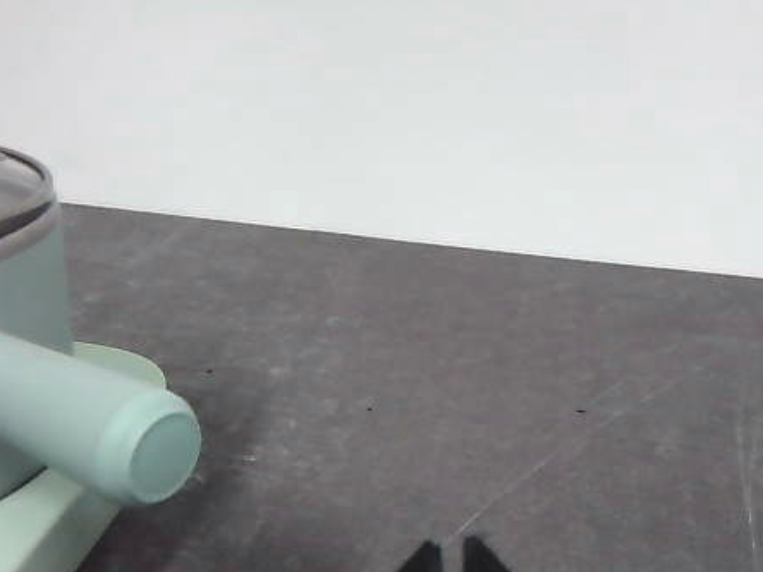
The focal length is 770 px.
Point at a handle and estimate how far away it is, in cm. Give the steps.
Position in the image: (122, 435)
Endpoints: (31, 456), (78, 361)
Span in pixels = sqrt((78 - 31)^2 + (456 - 361)^2) = 106 px
Physical span: about 2.8 cm
Depth = focal length * physical span / span in pixels = 770 * 2.8 / 106 = 20.3 cm
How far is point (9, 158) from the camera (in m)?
0.30
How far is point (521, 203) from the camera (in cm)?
71.2
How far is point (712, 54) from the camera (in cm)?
64.1
